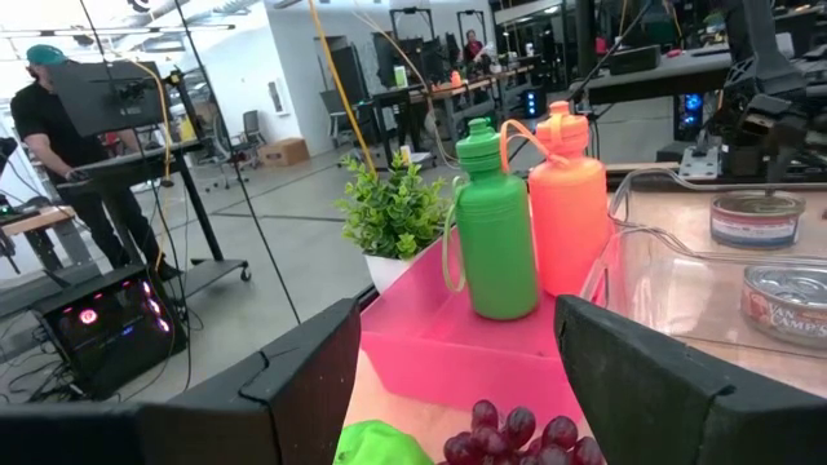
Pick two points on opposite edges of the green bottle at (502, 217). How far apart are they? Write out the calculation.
Real span ≈ 6.4 cm
Opposite edges: (458, 223), (527, 215)
Span in the image = √((527 - 458)² + (223 - 215)²) = 69 px
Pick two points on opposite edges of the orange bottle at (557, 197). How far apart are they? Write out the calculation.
Real span ≈ 7.1 cm
Opposite edges: (530, 200), (606, 194)
Span in the image = √((606 - 530)² + (200 - 194)²) = 76 px
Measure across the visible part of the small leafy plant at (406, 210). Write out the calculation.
Real span ≈ 11.2 cm
Opposite edges: (346, 194), (444, 220)
Span in the image = √((444 - 346)² + (220 - 194)²) = 101 px
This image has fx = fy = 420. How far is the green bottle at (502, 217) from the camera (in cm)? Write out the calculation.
Distance = focal length × real span / span in the image = 420 × 6.4 / 69 = 39.0 cm
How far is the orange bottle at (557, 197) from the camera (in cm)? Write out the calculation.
Distance = focal length × real span / span in the image = 420 × 7.1 / 76 = 39.2 cm
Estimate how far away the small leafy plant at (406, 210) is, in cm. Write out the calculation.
Distance = focal length × real span / span in the image = 420 × 11.2 / 101 = 46.6 cm
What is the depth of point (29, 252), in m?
2.163
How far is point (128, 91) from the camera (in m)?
2.254
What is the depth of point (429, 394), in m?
0.331
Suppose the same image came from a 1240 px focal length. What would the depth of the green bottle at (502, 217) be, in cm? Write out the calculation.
Distance = focal length × real span / span in the image = 1240 × 6.4 / 69 = 115.0 cm
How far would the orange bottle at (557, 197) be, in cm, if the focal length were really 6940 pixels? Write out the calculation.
Distance = focal length × real span / span in the image = 6940 × 7.1 / 76 = 648.3 cm
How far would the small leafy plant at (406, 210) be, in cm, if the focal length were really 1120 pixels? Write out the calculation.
Distance = focal length × real span / span in the image = 1120 × 11.2 / 101 = 124.2 cm
